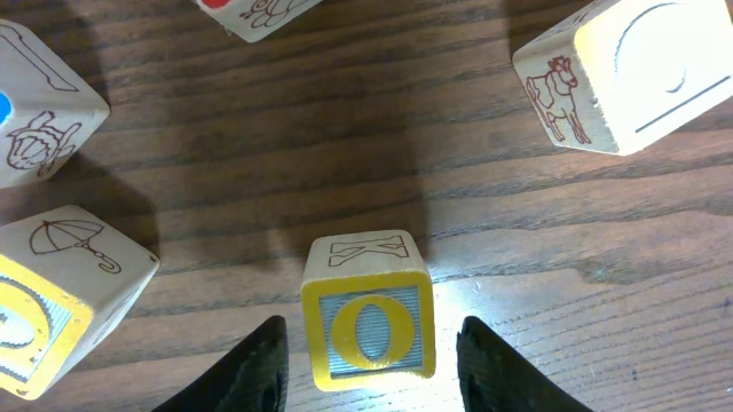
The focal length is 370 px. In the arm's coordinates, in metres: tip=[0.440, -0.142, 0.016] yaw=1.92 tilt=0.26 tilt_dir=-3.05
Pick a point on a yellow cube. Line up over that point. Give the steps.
Yellow cube: pixel (368, 284)
Spot straight below the gripper: (365, 337)
Offset right in the image ≈ 0.000 m
Offset up in the image ≈ 0.018 m
Image right, in the arm's axes = (cos(yaw), sin(yaw)) = (cos(1.92), sin(1.92)) = (-0.342, 0.940)
Image up, in the arm's axes = (-sin(yaw), cos(yaw)) = (-0.940, -0.342)
Move = offset right · image right + offset up · image up = 0.000 · (-0.342, 0.940) + 0.018 · (-0.940, -0.342) = (-0.017, -0.006) m
Goal = tip + move = (0.440, -0.142) + (-0.017, -0.006) = (0.423, -0.148) m
Length of the move = √((-0.017)² + (-0.006)²) = 0.018 m
Lined up before moving (within 0.02 m)? 0.018 < 0.02, so yes
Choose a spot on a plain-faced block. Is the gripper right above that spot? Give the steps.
Plain-faced block: pixel (624, 72)
Spot straight below the gripper: (365, 337)
Offset right in the image ≈ 0.052 m
Offset up in the image ≈ 0.064 m
Image right, in the arm's axes = (cos(yaw), sin(yaw)) = (cos(1.92), sin(1.92)) = (-0.342, 0.940)
Image up, in the arm's axes = (-sin(yaw), cos(yaw)) = (-0.940, -0.342)
Move = offset right · image right + offset up · image up = 0.052 · (-0.342, 0.940) + 0.064 · (-0.940, -0.342) = (-0.078, 0.027) m
Goal = tip + move = (0.440, -0.142) + (-0.078, 0.027) = (0.362, -0.115) m
Length of the move = √((-0.078)² + 0.027²) = 0.083 m
Lined up (within 0.02 m)? 0.083 ≥ 0.02, so no
